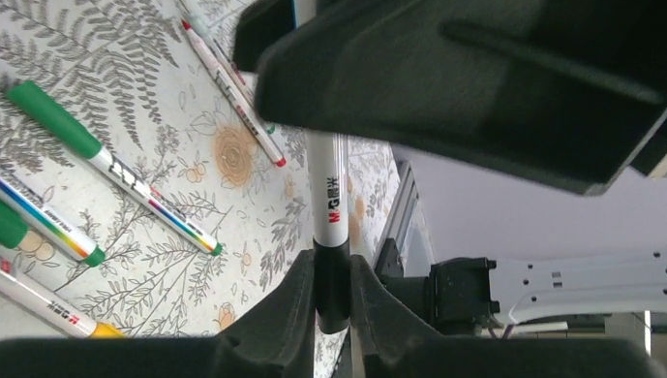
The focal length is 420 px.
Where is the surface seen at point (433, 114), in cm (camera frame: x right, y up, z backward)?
(2.0, 1.5, -8.4)

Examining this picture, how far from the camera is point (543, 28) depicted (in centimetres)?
8.1

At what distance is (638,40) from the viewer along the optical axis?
0.09 meters

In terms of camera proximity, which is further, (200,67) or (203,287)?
(200,67)

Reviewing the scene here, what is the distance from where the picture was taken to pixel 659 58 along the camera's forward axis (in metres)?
0.08

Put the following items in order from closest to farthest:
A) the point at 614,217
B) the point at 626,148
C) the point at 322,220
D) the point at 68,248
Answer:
the point at 626,148 < the point at 322,220 < the point at 68,248 < the point at 614,217

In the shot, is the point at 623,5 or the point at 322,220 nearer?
the point at 623,5

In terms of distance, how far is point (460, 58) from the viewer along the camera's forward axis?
0.258ft

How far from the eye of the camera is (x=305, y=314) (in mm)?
90

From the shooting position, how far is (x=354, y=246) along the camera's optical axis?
1.626ft

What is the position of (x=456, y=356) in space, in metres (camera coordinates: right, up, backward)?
(0.010, -0.013, -0.033)

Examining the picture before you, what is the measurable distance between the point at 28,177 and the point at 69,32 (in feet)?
0.26

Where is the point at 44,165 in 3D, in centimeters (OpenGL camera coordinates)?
(-13.1, 1.1, -19.0)

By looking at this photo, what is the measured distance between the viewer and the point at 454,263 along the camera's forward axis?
1.558ft

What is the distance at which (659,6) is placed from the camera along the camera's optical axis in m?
0.08

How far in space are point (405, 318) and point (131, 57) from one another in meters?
0.23

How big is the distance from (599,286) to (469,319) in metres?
0.13

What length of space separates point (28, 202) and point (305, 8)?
0.500 ft

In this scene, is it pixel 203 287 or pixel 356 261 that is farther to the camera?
pixel 203 287

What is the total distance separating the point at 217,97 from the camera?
307mm

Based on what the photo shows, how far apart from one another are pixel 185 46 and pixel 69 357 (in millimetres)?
286

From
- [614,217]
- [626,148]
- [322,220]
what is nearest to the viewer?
[626,148]

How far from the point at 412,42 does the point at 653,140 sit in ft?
0.23
